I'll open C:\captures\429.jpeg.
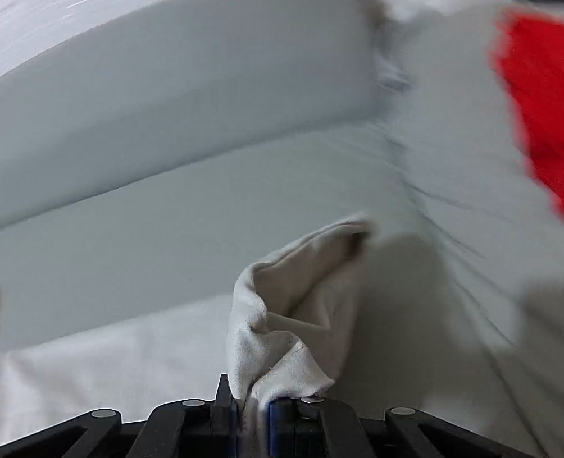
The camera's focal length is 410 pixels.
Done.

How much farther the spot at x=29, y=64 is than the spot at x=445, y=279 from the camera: 0.247 meters.
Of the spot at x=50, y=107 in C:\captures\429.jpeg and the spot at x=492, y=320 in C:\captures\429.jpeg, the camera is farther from the spot at x=50, y=107 in C:\captures\429.jpeg.
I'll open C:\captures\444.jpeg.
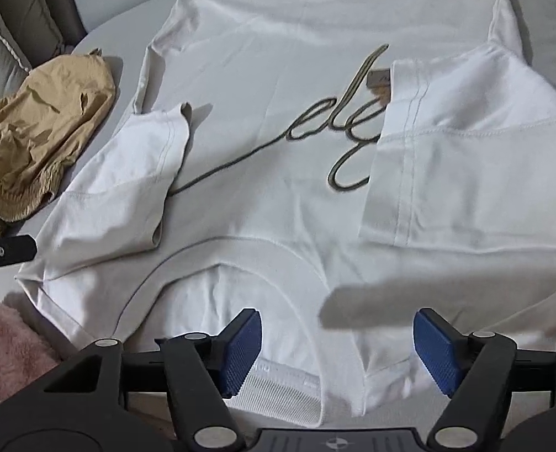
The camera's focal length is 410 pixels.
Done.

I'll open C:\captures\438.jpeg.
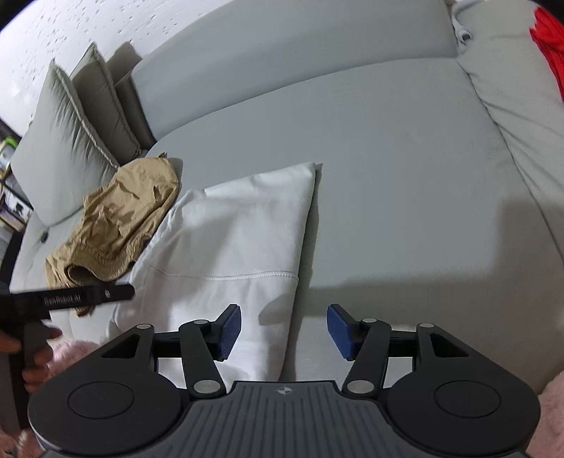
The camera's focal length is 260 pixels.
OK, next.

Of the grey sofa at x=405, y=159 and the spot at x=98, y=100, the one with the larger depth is the spot at x=98, y=100.
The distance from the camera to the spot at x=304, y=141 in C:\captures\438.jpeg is 0.328 meters.
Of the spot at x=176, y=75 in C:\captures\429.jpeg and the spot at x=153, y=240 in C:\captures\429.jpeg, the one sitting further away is the spot at x=176, y=75 in C:\captures\429.jpeg.
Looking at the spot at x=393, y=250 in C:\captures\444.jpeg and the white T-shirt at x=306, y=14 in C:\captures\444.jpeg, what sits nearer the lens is the spot at x=393, y=250 in C:\captures\444.jpeg.
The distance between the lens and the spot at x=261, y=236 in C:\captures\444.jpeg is 0.227 meters.
